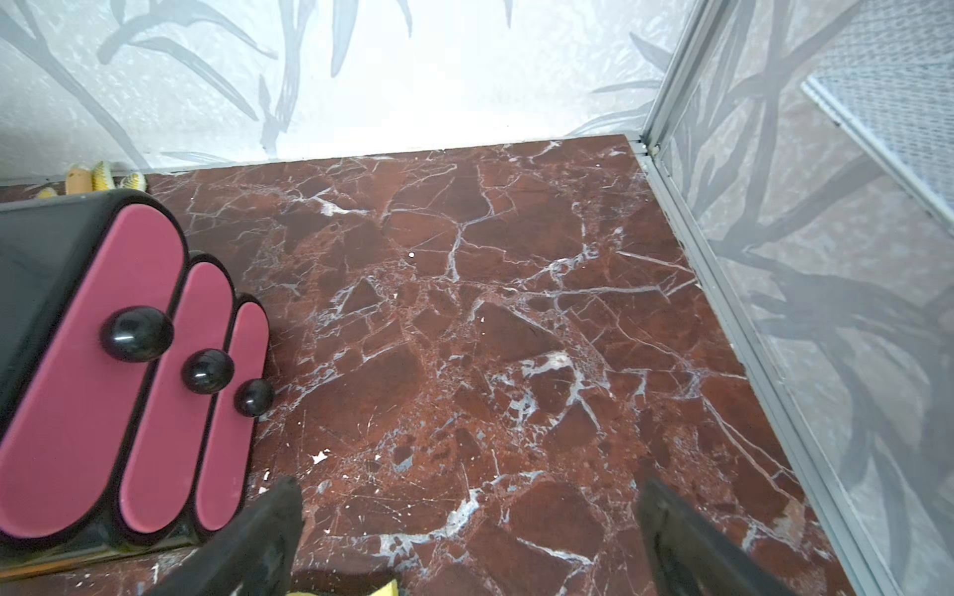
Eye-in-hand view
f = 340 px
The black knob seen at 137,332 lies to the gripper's left.
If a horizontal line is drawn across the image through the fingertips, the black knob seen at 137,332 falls above it.
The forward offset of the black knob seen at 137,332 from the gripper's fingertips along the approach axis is 0.093 meters.
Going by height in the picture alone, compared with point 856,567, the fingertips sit higher.
